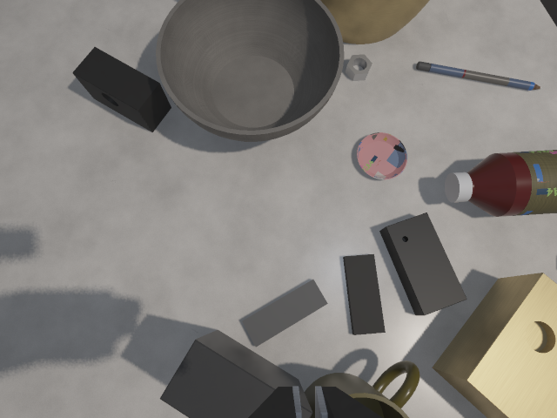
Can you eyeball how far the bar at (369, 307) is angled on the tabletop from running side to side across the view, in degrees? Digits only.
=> 85
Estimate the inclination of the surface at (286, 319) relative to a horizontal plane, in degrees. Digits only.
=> 0
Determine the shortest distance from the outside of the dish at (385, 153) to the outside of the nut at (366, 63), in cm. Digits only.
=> 7.2
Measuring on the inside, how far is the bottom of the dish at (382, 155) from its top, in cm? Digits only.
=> 0.7
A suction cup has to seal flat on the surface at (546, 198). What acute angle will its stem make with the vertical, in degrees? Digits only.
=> 45
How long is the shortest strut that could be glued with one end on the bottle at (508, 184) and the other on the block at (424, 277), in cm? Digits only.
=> 2.6
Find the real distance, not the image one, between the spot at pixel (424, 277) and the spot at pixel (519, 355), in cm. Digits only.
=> 9.6
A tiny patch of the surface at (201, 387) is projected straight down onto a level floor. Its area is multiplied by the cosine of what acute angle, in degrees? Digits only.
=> 0
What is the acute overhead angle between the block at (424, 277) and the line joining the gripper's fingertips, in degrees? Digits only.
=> 71
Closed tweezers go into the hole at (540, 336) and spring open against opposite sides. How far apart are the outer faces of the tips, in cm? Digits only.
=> 2.5
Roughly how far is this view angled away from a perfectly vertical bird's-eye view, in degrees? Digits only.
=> 15
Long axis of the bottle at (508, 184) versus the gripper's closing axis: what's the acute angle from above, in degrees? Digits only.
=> 4
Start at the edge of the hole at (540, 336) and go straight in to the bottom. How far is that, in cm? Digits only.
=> 1.0
